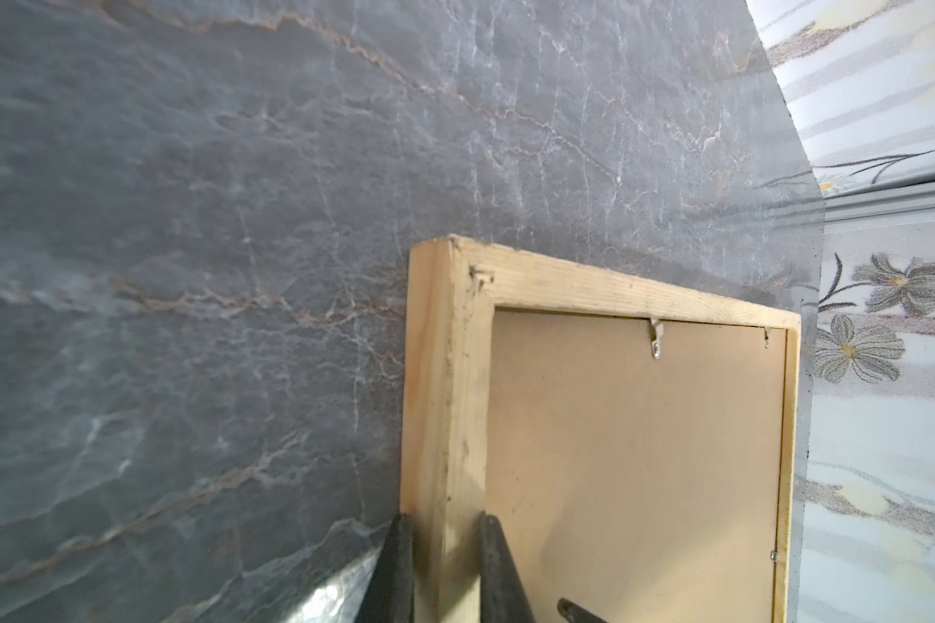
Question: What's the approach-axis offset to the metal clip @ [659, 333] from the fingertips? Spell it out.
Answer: Nine centimetres

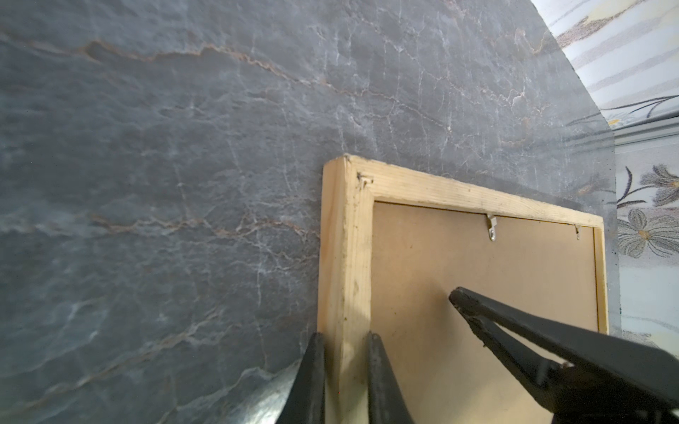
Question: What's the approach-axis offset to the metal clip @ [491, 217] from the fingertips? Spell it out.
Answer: Nine centimetres

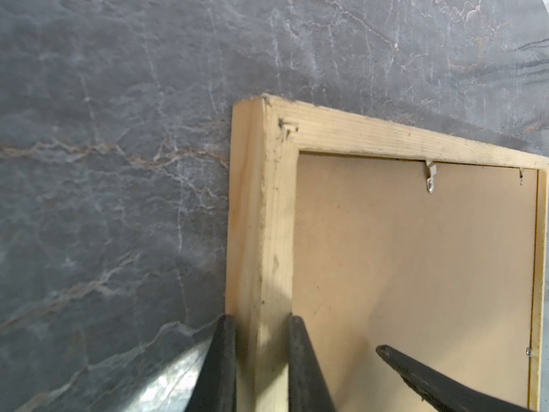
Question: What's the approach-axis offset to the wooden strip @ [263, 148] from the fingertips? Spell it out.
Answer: Two centimetres

